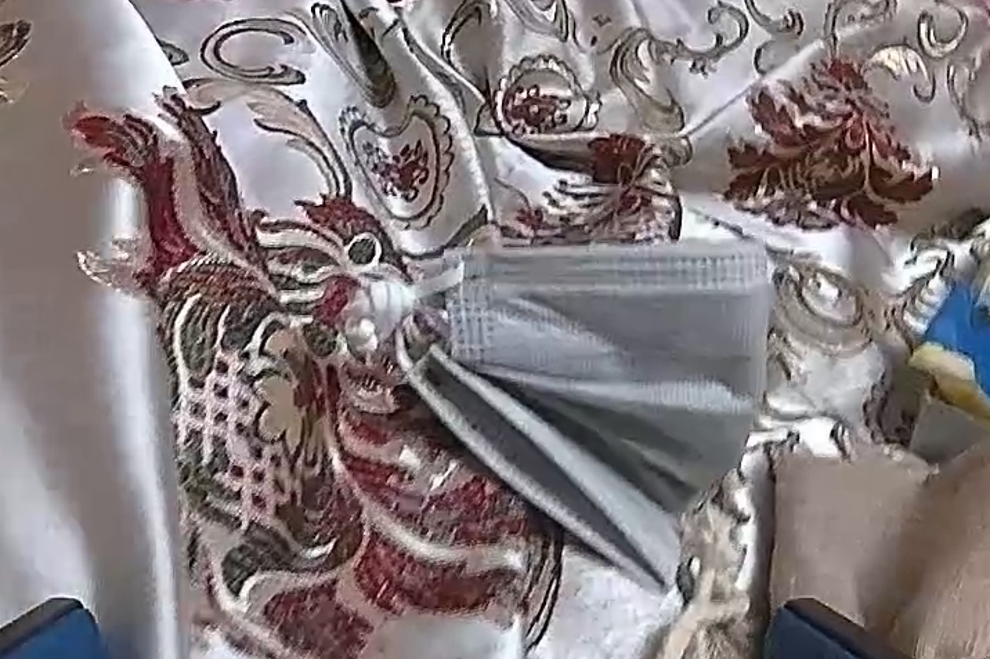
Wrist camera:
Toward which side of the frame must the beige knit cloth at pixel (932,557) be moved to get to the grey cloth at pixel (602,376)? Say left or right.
left
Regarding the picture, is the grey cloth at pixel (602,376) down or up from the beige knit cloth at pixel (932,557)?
up
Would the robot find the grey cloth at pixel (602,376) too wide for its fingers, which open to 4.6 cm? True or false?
true
